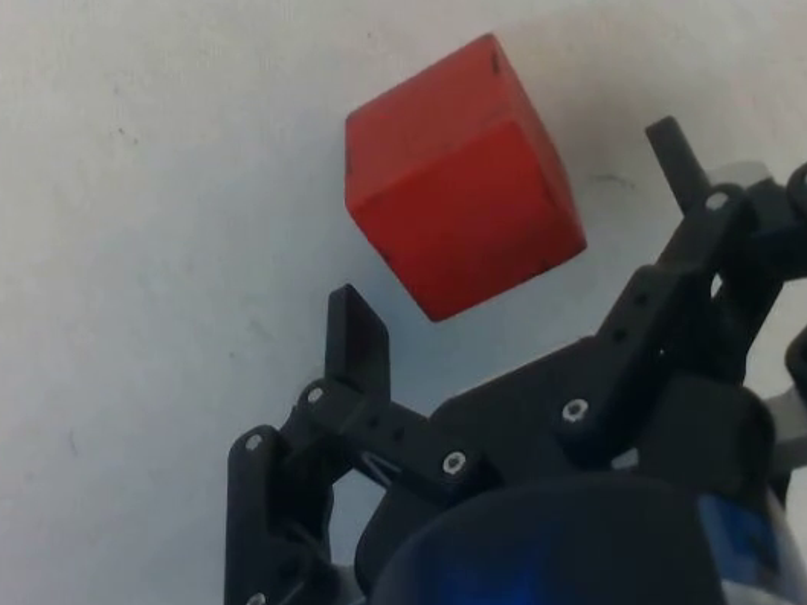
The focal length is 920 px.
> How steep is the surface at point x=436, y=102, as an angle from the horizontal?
90 degrees
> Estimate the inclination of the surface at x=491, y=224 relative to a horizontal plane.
3 degrees
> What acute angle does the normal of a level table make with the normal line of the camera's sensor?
39 degrees
